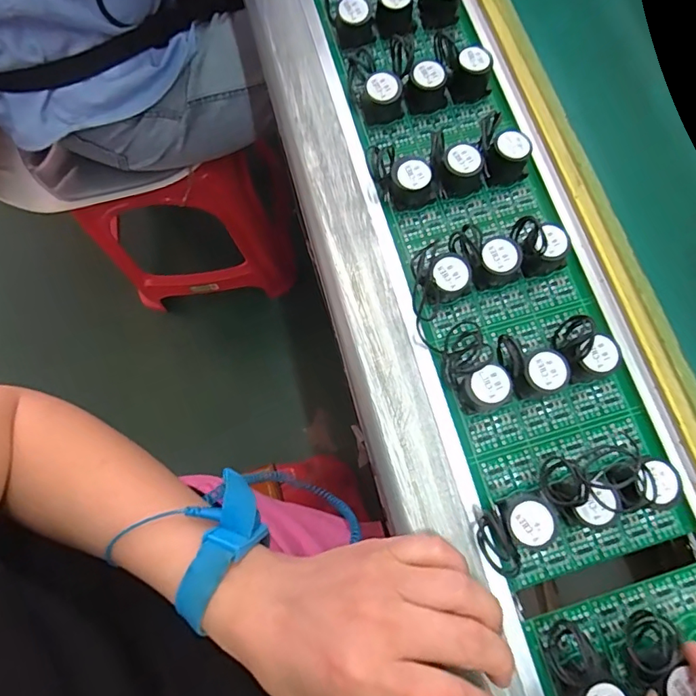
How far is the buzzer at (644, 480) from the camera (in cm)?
26.0
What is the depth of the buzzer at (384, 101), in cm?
32.5
